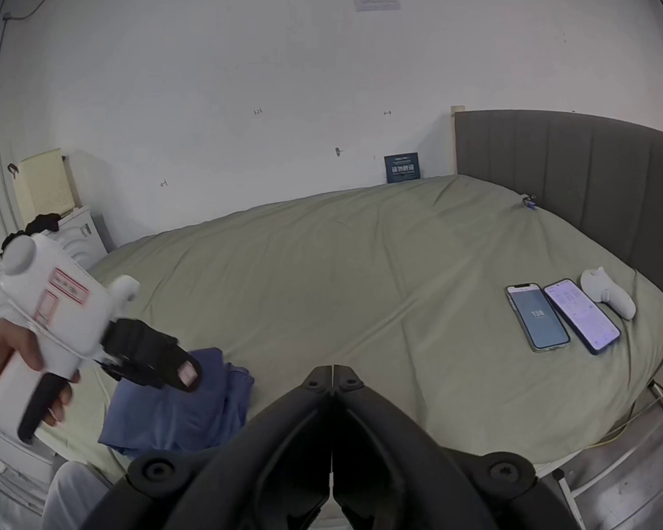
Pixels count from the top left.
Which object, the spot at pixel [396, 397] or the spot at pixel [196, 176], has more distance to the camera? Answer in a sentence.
Of the spot at pixel [396, 397] and the spot at pixel [196, 176], the more remote from the camera is the spot at pixel [196, 176].
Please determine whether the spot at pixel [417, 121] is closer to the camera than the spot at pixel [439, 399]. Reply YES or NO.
NO
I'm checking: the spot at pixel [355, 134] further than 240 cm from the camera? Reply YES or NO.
NO
